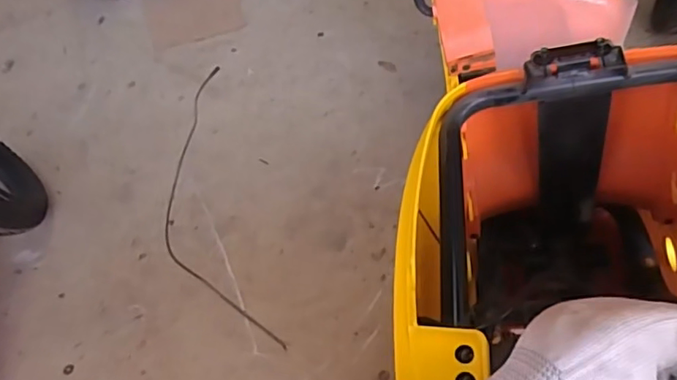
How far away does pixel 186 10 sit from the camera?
152.4cm

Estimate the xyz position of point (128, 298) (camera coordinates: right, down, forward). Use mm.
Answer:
(-394, 203, 1016)

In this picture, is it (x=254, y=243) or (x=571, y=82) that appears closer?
(x=571, y=82)

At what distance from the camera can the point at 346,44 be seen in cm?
140.0

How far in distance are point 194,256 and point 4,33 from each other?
99.8cm

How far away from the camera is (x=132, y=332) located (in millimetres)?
967

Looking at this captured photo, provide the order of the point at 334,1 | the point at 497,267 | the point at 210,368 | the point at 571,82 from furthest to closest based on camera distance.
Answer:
the point at 334,1
the point at 210,368
the point at 497,267
the point at 571,82

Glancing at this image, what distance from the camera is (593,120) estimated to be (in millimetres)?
474

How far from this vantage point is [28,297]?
995 mm

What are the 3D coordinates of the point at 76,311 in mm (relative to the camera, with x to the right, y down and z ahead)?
(-472, 219, 978)

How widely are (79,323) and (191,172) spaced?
1.210 ft

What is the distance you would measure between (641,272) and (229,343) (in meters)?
0.64

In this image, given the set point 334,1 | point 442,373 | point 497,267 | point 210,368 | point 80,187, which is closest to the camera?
point 442,373

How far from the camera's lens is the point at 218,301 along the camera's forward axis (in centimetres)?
99.1

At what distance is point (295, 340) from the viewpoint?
0.94 m

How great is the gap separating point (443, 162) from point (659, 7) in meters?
1.27

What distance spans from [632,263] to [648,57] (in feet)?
1.15

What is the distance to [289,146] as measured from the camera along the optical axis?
1.20 metres

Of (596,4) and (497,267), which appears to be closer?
(596,4)

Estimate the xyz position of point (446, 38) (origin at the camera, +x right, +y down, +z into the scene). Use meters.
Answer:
(0.191, -0.269, 0.962)

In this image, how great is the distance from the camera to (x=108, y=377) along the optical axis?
3.008ft

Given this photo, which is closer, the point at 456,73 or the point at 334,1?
the point at 456,73

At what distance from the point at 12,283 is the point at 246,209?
45.6 cm
